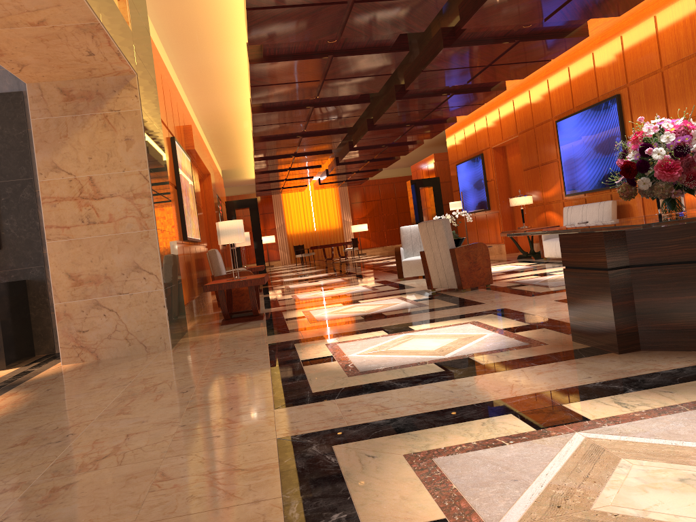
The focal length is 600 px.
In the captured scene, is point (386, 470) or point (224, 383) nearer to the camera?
point (386, 470)

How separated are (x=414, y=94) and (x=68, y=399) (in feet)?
28.0

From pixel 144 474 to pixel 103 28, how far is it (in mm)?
3604

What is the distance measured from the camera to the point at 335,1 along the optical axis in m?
6.14

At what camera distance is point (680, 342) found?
11.0 ft

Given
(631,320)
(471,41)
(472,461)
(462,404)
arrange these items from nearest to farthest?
(472,461)
(462,404)
(631,320)
(471,41)

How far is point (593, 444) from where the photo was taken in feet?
7.18

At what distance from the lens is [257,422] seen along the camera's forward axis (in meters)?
3.02

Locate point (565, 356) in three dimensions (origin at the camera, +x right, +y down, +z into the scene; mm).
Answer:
(1289, 710, 3576)

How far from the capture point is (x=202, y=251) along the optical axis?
11078mm

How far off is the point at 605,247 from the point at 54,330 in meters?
5.93

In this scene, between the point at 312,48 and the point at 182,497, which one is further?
the point at 312,48

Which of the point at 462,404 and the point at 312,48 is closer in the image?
the point at 462,404

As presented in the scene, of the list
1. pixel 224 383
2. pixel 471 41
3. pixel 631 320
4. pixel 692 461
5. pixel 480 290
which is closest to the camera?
pixel 692 461

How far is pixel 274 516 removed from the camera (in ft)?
6.36

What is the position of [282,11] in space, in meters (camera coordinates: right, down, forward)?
(-0.68, -2.33, 6.25)

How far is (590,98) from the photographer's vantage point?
10.3 metres

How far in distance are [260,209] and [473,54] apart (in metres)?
22.4

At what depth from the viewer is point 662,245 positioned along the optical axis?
3371 mm

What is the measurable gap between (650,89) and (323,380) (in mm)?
7425

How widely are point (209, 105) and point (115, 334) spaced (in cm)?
842

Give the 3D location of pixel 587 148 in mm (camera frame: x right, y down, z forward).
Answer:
(4174, -1540, 10494)

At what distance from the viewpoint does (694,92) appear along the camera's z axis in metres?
7.93
